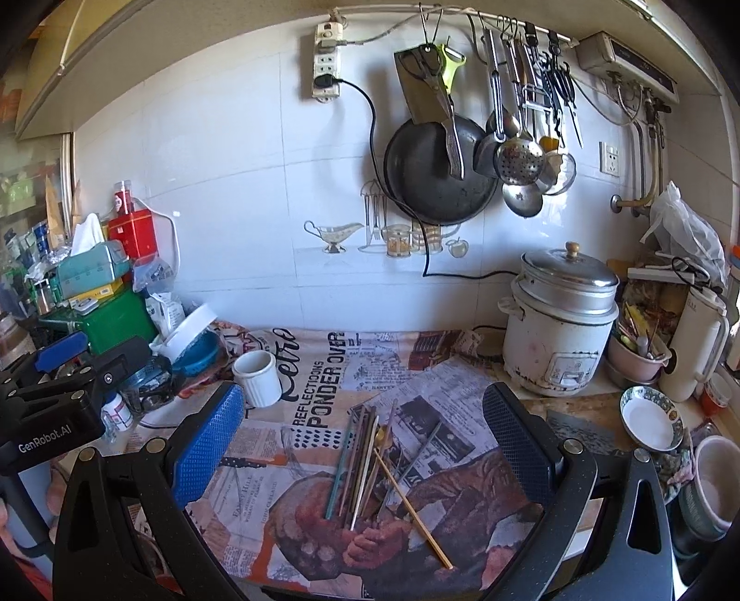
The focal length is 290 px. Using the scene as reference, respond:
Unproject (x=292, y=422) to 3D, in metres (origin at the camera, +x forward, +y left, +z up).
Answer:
(0.512, 0.137, -0.228)

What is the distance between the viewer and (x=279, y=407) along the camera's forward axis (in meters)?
0.550

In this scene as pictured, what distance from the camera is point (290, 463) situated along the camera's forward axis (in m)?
0.423

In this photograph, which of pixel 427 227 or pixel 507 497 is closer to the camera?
pixel 507 497

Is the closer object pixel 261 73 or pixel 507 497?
pixel 507 497

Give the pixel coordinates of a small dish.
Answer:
(650,426)

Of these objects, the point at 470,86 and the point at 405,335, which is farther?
the point at 405,335

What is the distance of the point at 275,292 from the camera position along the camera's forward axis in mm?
699

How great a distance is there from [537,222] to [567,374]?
0.361 m

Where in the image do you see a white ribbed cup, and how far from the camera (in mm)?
[258,377], 510 mm

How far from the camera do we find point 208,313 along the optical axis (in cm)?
62.4

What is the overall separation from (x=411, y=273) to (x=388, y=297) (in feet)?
0.264

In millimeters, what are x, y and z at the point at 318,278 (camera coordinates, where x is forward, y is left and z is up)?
(676, 103, 65)

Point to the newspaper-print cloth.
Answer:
(259,490)

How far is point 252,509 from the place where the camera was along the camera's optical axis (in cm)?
33.2

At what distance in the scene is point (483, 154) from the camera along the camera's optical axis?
45.3 cm

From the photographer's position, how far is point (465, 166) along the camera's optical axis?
469 millimetres

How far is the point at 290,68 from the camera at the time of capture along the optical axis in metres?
0.459

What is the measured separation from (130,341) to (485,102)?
0.745 metres

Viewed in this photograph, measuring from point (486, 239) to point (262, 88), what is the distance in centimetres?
63.0

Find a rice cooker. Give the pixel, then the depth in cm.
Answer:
(560, 324), 42.4 cm
